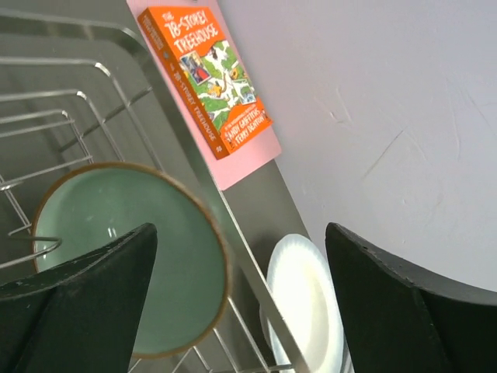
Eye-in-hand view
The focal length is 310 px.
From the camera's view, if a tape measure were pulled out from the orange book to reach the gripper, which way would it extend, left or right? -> Right
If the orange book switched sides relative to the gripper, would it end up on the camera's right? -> Yes
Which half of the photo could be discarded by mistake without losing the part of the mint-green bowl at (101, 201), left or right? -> Right
